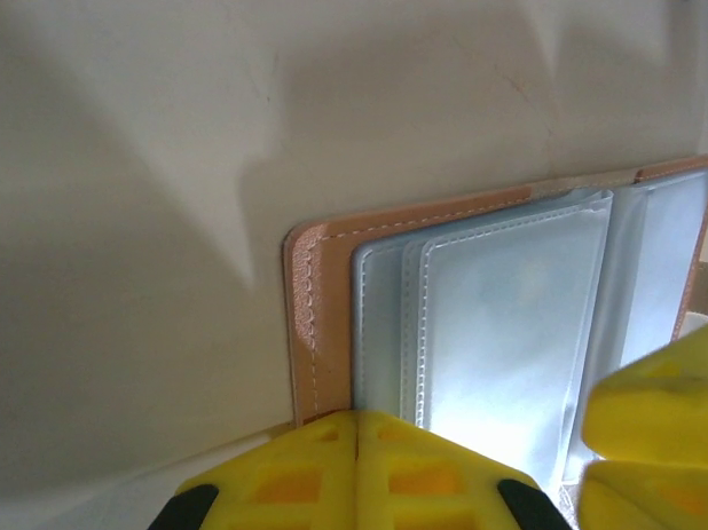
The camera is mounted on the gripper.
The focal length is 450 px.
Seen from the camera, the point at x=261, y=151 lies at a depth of 6.7 centimetres.
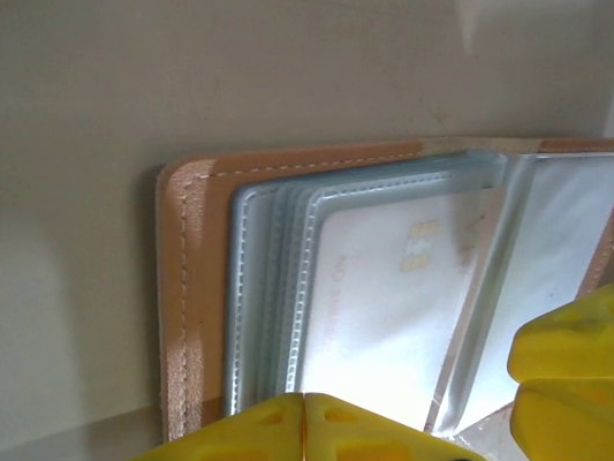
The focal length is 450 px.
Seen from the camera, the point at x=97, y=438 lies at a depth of 8.3 centimetres.
